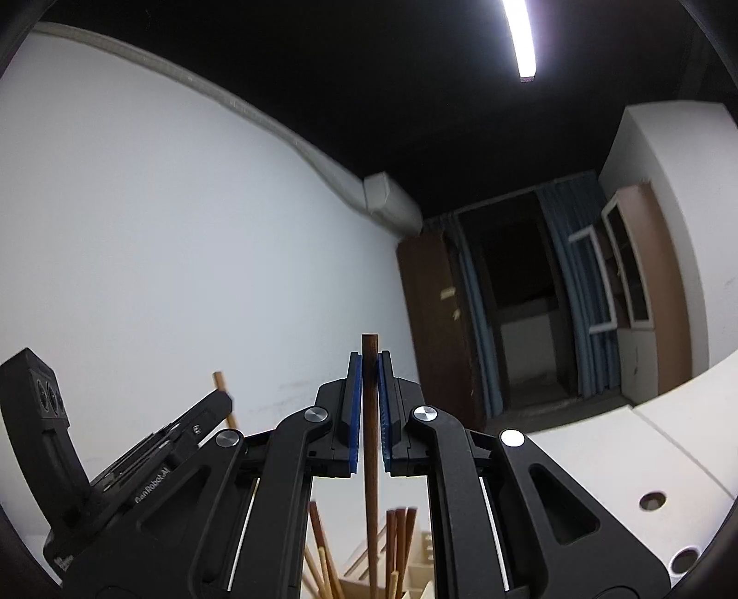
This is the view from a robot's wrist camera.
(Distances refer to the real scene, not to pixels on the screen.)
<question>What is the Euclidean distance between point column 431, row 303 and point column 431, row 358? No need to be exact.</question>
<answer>0.45 metres</answer>
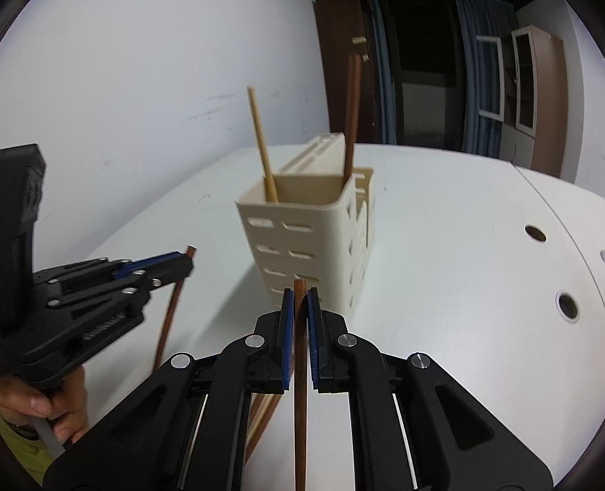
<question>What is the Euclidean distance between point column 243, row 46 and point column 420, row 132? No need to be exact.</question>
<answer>2.79 metres</answer>
